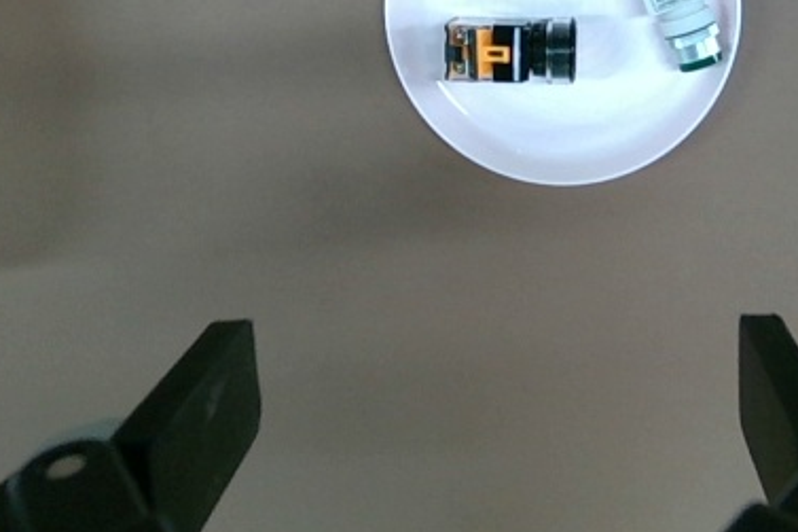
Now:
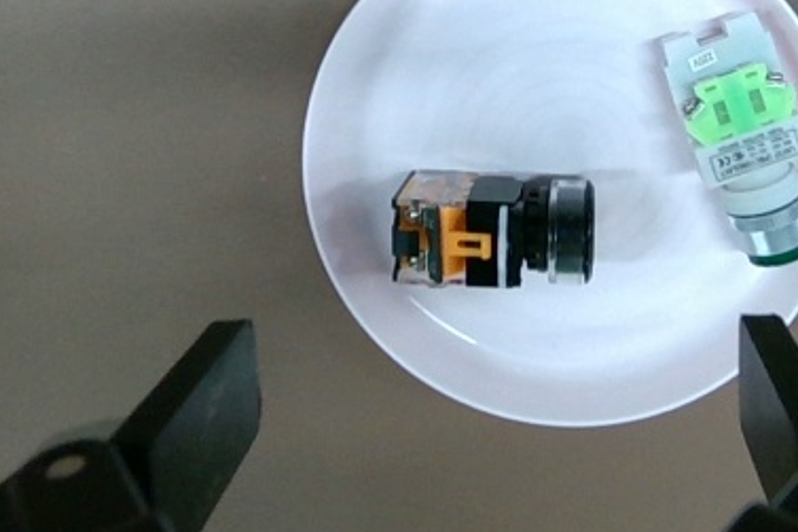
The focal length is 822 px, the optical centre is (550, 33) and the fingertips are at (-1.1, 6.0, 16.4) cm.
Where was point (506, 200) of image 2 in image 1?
[519, 24]
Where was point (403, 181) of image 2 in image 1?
[450, 21]
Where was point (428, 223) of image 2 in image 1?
[468, 41]
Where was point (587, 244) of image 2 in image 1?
[571, 57]
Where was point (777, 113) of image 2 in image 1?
out of view
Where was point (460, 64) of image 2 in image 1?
out of view
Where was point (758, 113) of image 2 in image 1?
out of view
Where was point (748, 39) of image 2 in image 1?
out of view
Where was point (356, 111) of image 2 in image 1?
out of view
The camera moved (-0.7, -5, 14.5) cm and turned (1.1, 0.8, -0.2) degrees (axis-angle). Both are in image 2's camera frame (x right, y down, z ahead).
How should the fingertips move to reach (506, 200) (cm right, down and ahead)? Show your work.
In image 1: (519, 24)
Lens distortion: small
With the camera's turn undone = (519, 24) rotated by (-1.1, -0.8, 0.2) degrees = (508, 40)
Disparity in y = 40 − 200 = -160 px
Pixels from centre = 40 − 33 = 7 px
Depth = (focal length × move down − pixels from centre × move ahead) / disparity = (822 × (-5) − 7 × 14.5) / (-160) = (-4110 − 101.5) / (-160) = -4211.5 / (-160) = 26.3 cm
Right of the camera = (x − centre x) × depth / focal length = (506 − 550) × 26.3 / 822 = -1.4 cm
Down from the camera = (y − centre y) × depth / focal length = (200 − 33) × 26.3 / 822 = 5.3 cm
Offset = (right, down, depth) − fingertips = (-1.4, 5.3, 26.3) − (-1.1, 6.0, 16.4) = (-0.3, -0.7, 9.9) cm
Is that point where the fingertips would close? no
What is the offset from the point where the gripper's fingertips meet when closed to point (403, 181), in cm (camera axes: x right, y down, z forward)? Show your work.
In image 1: (450, 21)
Lens distortion: small
With the camera's turn undone = (450, 21) rotated by (-1.1, -0.8, 0.2) degrees = (438, 36)
Disparity in y = 36 − 181 = -145 px
Pixels from centre = 36 − 33 = 3 px
Depth = (focal length × move down − pixels from centre × move ahead) / disparity = (822 × (-5) − 3 × 14.5) / (-145) = (-4110 − 43.5) / (-145) = -4153.5 / (-145) = 28.6 cm
Right of the camera = (x − centre x) × depth / focal length = (403 − 550) × 28.6 / 822 = -5.1 cm
Down from the camera = (y − centre y) × depth / focal length = (181 − 33) × 28.6 / 822 = 5.1 cm
Offset = (right, down, depth) − fingertips = (-5.1, 5.1, 28.6) − (-1.1, 6.0, 16.4) = (-4.0, -0.9, 12.2) cm
Is that point where the fingertips would close? no
